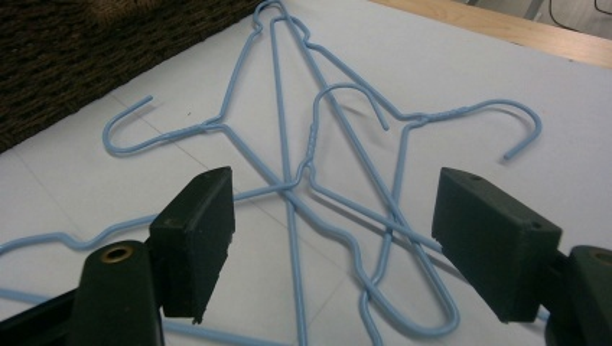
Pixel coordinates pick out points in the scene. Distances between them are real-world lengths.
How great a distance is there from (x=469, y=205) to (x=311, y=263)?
12.5 cm

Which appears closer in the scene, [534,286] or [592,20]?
[534,286]

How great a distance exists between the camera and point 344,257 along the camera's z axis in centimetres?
19.4

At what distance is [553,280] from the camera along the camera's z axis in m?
0.067

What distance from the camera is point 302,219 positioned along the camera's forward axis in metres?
0.212

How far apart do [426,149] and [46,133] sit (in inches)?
12.89

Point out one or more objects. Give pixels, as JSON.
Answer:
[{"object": "crossing wires", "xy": [303, 173]}]

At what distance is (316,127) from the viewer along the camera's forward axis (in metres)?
0.256

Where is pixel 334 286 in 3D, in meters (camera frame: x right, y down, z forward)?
(0.017, 0.067, 0.184)

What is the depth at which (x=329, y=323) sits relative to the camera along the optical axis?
17.2cm

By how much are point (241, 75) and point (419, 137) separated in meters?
0.181

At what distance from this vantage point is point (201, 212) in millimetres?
73

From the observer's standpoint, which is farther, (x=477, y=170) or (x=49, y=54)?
(x=49, y=54)

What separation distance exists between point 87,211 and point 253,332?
153mm

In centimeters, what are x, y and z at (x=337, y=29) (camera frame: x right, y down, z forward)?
(3.6, -16.2, 35.4)

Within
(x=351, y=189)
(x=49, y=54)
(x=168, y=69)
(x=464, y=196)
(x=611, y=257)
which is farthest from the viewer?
(x=168, y=69)

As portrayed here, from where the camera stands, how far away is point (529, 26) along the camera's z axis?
0.368m

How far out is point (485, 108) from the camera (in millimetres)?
265
